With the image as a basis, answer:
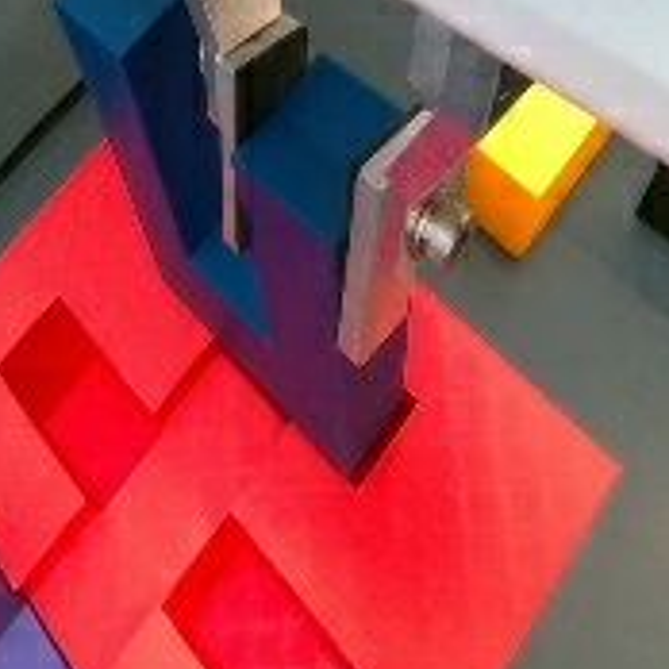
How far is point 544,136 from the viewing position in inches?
11.24

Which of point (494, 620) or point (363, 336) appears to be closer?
point (363, 336)

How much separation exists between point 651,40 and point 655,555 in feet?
0.77

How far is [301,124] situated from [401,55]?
0.780 feet

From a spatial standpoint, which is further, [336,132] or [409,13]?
[409,13]

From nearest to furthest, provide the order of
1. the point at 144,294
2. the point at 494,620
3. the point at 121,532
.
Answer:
the point at 494,620 < the point at 121,532 < the point at 144,294

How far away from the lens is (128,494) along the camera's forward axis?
0.728ft

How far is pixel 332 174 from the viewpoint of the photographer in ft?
0.44

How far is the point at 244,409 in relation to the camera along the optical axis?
0.23m

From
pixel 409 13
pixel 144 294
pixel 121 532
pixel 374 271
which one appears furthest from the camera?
pixel 409 13

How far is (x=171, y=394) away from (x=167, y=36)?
10.3 centimetres

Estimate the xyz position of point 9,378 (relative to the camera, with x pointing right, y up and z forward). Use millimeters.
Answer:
(-136, -14, 239)

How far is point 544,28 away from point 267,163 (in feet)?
0.25

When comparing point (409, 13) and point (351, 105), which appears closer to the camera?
point (351, 105)

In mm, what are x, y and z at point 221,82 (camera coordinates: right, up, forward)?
(-25, 42, 134)

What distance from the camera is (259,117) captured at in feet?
0.46

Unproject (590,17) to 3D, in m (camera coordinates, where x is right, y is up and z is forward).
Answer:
(0.026, 0.024, 0.066)

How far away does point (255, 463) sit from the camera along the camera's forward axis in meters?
0.23

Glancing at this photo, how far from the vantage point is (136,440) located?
0.26 metres

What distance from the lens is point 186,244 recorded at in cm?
20.5

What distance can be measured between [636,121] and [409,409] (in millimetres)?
167

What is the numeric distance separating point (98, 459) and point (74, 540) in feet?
0.16

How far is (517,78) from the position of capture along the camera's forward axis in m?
0.10
